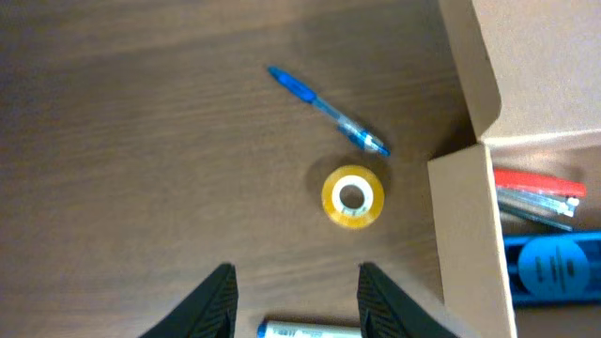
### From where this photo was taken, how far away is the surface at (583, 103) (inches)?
7.6in

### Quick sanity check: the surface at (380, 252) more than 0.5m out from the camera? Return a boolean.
false

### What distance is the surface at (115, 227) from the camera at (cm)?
30.5cm

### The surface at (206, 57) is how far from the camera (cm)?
31.5cm

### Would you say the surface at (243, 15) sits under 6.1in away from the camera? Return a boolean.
false

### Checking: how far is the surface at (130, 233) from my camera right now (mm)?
304mm

